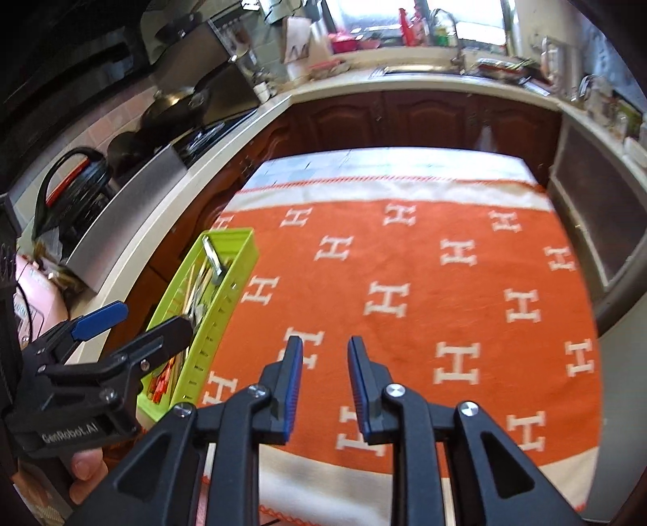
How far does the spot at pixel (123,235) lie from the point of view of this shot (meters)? ~0.359 meters
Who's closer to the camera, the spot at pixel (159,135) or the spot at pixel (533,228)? the spot at pixel (533,228)
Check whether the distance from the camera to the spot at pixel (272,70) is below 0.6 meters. no
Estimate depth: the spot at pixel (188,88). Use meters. ~0.502 meters
